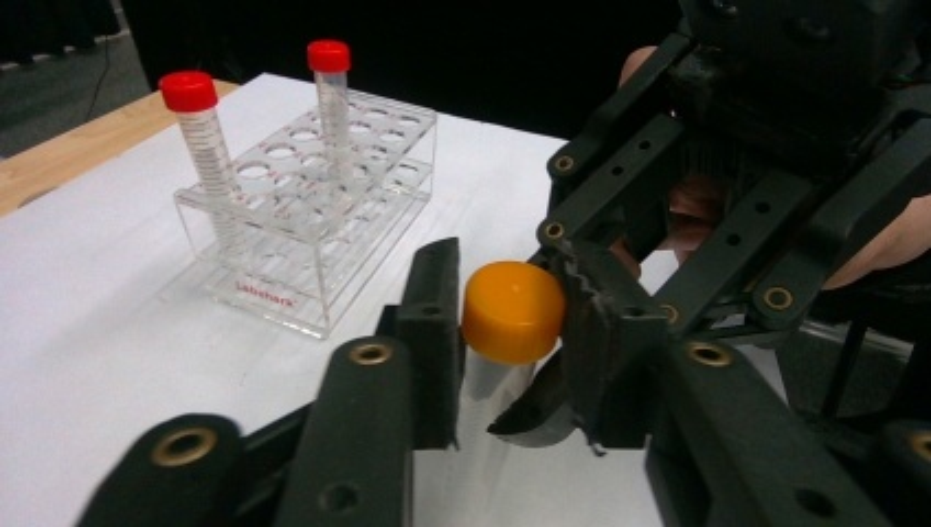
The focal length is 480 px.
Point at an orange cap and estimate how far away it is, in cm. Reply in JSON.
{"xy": [514, 301], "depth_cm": 9.3}
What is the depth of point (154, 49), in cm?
122.2
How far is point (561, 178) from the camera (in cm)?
14.6
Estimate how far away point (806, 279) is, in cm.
10.4
